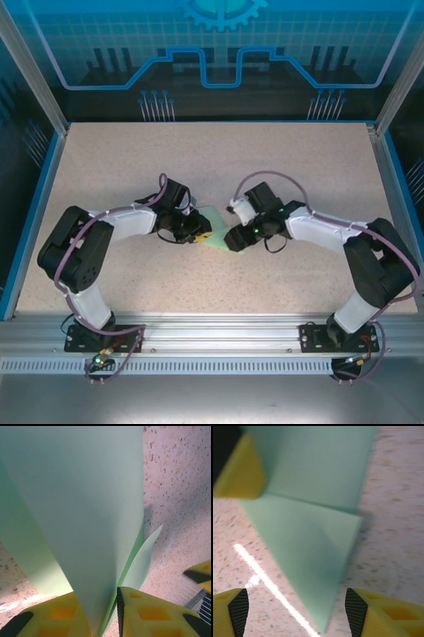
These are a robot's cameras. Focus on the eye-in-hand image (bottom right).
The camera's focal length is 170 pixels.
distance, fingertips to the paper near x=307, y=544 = 55 mm.
